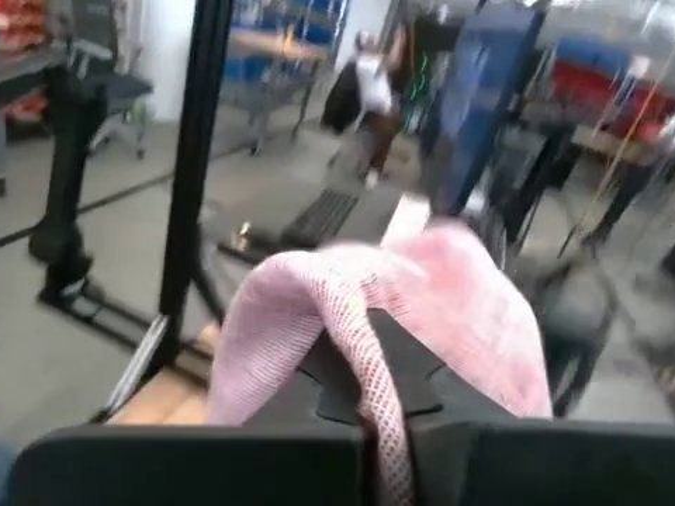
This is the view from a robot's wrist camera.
distant one of pixel (383,360), pixel (193,117) ... pixel (193,117)
estimated depth of pixel (214,92) ... 578 millimetres
nearest pick (pixel (200,383), pixel (411,375)) ... pixel (411,375)
pixel (464,390) vs pixel (601,387) nearer camera ... pixel (464,390)
